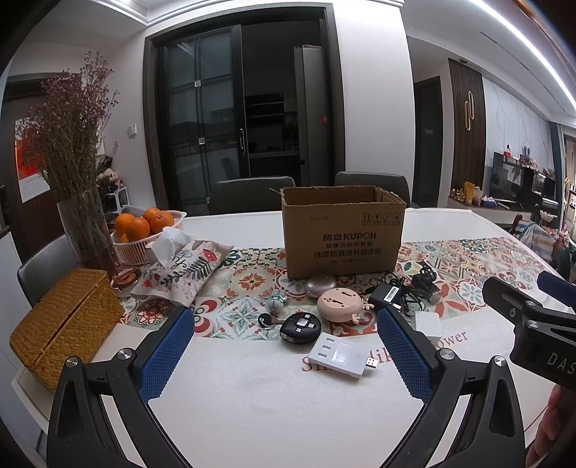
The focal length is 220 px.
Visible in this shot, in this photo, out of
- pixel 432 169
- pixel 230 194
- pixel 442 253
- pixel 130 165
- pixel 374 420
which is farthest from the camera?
pixel 432 169

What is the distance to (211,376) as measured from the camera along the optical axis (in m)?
0.244

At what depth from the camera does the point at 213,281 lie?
438mm

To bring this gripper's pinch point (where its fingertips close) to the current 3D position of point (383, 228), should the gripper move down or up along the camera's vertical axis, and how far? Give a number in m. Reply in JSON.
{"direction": "up", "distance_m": 0.065}

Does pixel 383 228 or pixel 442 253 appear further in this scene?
pixel 442 253

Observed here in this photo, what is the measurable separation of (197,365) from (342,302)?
228 millimetres

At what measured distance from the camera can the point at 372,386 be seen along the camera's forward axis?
217mm

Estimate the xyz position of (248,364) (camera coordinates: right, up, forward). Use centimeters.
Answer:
(-4.9, -16.0, 26.2)

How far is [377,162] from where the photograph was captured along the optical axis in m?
1.469

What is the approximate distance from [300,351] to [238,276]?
0.222 meters

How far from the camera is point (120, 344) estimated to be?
27.1 centimetres

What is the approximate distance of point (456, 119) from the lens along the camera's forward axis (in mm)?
1792

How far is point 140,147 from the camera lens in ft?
4.617

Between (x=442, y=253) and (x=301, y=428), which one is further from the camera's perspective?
(x=442, y=253)

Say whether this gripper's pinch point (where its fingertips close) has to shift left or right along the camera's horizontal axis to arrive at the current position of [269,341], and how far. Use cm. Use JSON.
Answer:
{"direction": "left", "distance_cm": 2.4}

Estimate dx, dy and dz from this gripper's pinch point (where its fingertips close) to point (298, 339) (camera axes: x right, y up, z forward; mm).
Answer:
(17, -93, 149)

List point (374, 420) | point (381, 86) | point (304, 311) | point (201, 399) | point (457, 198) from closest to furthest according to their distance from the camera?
point (374, 420) < point (201, 399) < point (304, 311) < point (381, 86) < point (457, 198)

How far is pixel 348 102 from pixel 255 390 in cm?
164.2

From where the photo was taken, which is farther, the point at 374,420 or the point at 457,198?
the point at 457,198

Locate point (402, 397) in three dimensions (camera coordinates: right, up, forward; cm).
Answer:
(14.1, -18.5, 19.3)

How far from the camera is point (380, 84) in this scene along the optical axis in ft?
3.888

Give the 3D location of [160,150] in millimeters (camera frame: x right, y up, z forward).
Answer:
(-1045, 792, 1518)

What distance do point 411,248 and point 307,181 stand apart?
139.7 centimetres

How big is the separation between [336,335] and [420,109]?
386.2 cm

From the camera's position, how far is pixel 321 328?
1.028 feet

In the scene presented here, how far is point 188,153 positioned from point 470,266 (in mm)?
1874

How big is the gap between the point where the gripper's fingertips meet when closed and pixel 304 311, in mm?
233
